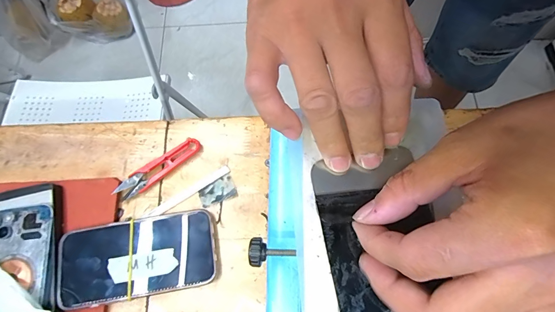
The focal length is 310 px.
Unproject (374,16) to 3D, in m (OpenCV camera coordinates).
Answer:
(0.048, -0.070, 0.153)

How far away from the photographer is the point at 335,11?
0.492ft

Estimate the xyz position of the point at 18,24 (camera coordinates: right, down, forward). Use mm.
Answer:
(-879, -445, 1042)

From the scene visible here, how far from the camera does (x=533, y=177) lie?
117 millimetres

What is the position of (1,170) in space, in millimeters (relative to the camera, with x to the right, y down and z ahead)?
(-312, 16, 347)

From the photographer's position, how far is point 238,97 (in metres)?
1.15

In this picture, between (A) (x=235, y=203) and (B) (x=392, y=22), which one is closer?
(B) (x=392, y=22)

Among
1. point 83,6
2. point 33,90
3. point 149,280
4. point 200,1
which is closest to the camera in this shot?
point 149,280

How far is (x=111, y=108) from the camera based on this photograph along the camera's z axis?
703 mm

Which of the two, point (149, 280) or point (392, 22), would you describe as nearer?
point (392, 22)

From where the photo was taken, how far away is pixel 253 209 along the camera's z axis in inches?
12.97

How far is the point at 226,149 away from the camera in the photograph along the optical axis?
1.154ft

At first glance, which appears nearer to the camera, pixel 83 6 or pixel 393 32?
pixel 393 32

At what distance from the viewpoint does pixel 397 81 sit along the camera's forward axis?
0.534 feet

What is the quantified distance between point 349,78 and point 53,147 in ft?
1.18

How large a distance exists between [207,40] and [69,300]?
3.731 ft

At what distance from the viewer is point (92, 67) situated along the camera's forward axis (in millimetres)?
1173

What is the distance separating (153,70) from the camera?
0.59 m

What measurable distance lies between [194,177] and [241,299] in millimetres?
137

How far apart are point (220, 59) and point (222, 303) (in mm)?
1062

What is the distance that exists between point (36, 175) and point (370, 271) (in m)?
0.37

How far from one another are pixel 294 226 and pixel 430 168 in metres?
0.11

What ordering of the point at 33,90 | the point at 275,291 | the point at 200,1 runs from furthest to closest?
the point at 200,1
the point at 33,90
the point at 275,291
